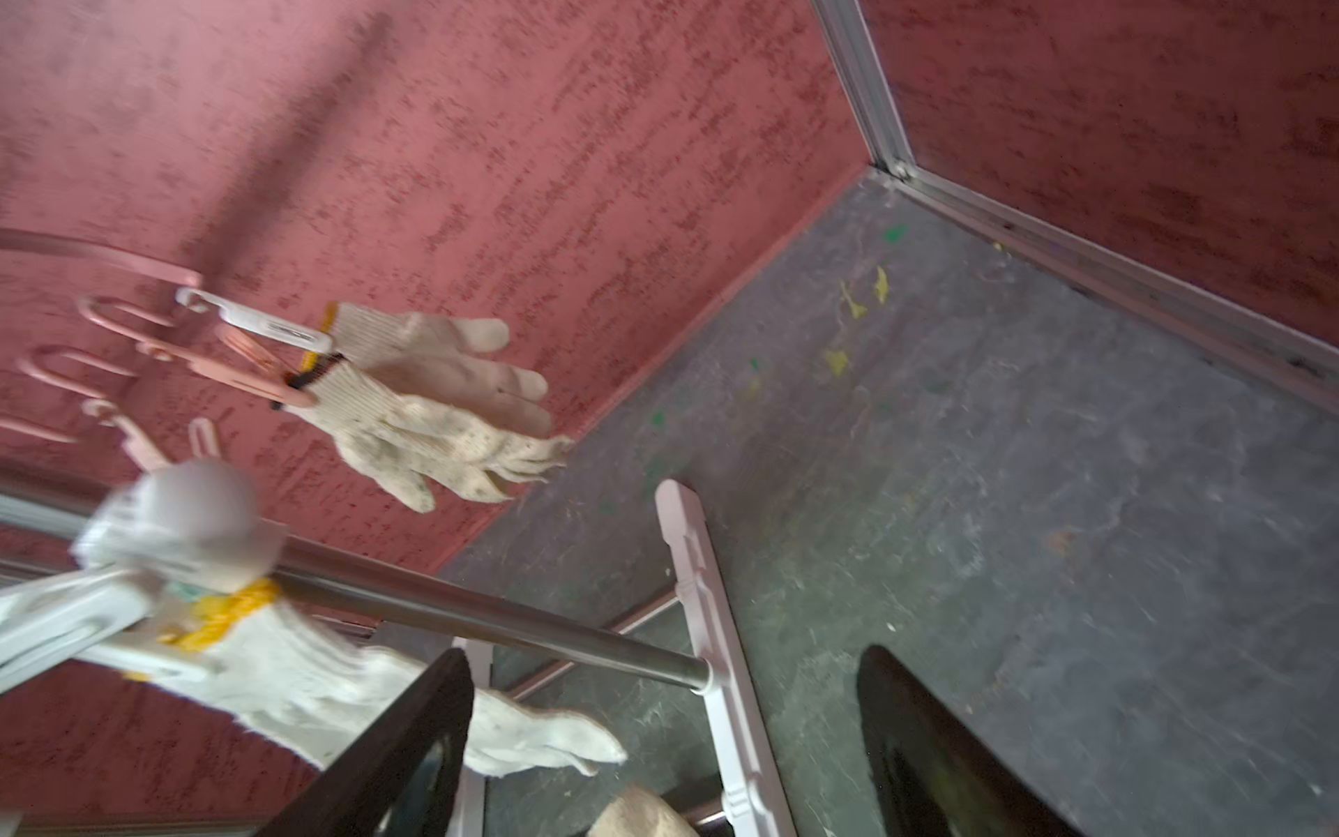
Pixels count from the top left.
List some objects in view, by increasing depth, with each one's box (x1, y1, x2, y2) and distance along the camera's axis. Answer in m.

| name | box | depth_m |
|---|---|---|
| white plastic clothespin | [75, 617, 220, 681] | 0.155 |
| white cotton glove | [142, 598, 627, 776] | 0.180 |
| metal drying rack | [0, 459, 795, 837] | 0.449 |

